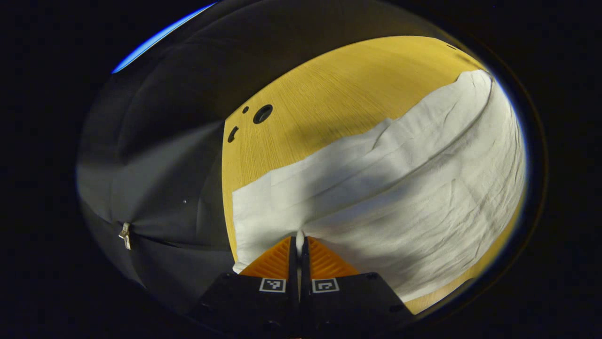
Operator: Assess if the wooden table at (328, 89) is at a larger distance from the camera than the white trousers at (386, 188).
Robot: Yes.
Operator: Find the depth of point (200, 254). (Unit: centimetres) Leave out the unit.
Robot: 37.2
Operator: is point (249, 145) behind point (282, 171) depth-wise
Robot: Yes.
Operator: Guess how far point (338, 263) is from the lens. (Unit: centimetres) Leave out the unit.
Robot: 8.5
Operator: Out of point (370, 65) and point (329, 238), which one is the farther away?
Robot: point (370, 65)
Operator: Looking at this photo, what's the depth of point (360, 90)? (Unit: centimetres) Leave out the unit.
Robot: 19.7
